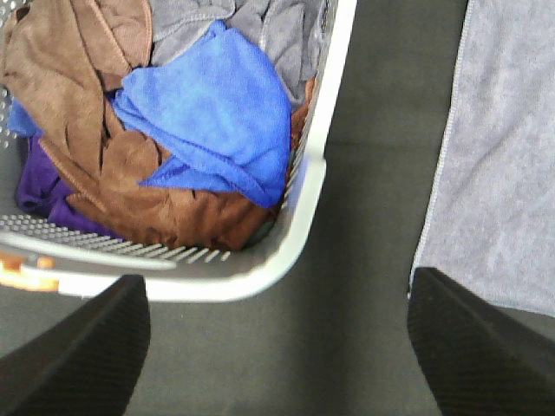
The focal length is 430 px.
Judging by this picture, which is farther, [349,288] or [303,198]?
[349,288]

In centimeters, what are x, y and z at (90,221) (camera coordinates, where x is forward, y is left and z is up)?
(34.4, 14.8, -2.6)

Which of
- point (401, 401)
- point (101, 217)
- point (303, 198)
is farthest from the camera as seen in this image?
point (401, 401)

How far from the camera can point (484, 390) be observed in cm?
8.4

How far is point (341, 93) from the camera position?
16.36 inches

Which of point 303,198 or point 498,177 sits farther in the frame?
point 498,177

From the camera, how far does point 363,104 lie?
0.414 metres

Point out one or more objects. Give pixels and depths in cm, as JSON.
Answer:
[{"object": "blue cloth", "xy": [212, 113], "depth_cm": 35.4}]

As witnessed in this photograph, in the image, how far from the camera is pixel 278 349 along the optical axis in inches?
15.59

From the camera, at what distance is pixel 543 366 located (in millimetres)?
72

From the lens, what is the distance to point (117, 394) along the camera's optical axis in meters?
0.099

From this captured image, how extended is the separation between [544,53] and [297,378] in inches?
15.26

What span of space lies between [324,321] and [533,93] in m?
0.295

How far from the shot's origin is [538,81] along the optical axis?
414mm

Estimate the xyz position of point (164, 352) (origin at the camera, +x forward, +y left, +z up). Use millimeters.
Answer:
(396, 102, -150)

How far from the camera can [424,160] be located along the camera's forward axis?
41.0 centimetres

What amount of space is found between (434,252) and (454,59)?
0.615ft

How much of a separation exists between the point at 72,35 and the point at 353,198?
0.278 meters
